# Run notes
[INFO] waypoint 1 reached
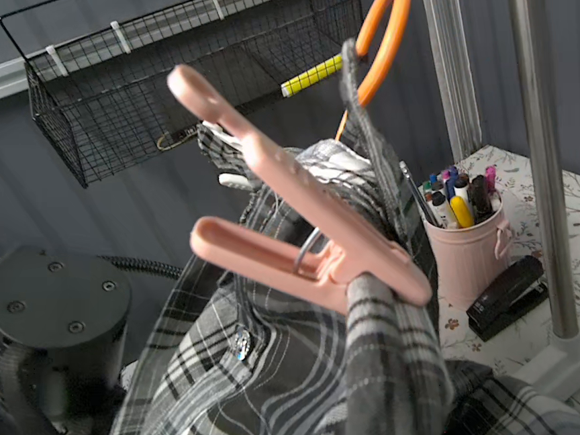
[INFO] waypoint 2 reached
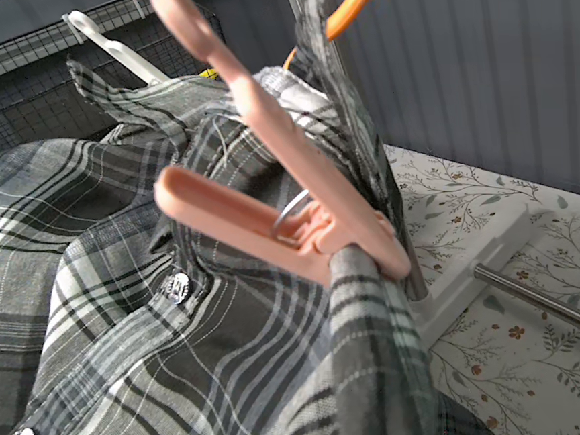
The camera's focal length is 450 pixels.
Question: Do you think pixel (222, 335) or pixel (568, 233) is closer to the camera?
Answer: pixel (222, 335)

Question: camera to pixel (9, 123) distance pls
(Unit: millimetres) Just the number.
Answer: 698

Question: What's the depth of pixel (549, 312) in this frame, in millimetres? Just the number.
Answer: 411

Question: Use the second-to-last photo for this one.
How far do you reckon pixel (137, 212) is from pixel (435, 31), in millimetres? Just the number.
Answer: 562

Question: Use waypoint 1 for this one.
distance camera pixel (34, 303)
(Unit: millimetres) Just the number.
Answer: 233

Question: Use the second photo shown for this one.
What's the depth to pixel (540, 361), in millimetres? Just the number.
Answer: 408

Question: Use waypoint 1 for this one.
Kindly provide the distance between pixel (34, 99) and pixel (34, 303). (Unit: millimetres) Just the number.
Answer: 382

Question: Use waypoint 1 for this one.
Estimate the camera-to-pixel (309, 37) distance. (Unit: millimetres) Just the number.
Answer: 686

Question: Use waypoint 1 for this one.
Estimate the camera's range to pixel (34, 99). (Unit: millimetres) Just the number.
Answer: 549

